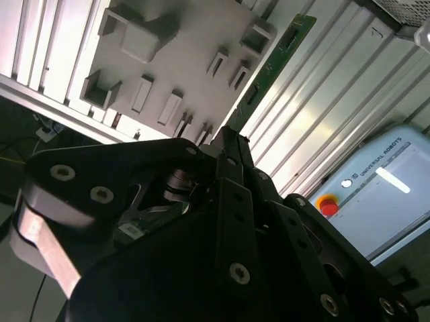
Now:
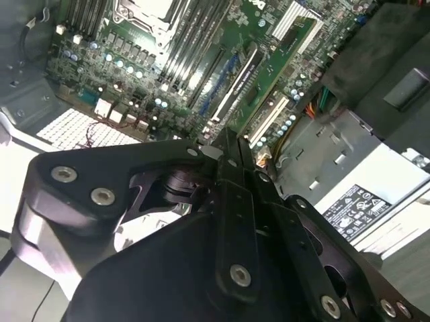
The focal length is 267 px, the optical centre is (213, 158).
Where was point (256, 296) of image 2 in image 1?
on the gripper
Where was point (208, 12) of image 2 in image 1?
out of view
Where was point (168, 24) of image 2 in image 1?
out of view
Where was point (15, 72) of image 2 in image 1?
out of view
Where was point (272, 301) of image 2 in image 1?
on the gripper
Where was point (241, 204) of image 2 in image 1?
on the gripper
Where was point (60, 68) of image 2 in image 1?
out of view
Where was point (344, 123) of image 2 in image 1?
out of view
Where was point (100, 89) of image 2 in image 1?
out of view
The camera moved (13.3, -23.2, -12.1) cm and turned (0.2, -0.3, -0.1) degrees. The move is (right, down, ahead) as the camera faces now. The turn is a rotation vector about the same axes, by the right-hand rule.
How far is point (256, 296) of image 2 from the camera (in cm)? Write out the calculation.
In image 1: it moves with the camera, so can't triangulate
Depth by eye: about 6.2 cm
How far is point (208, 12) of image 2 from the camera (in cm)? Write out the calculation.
In image 1: out of view, so can't triangulate
Depth by eye: about 30.4 cm
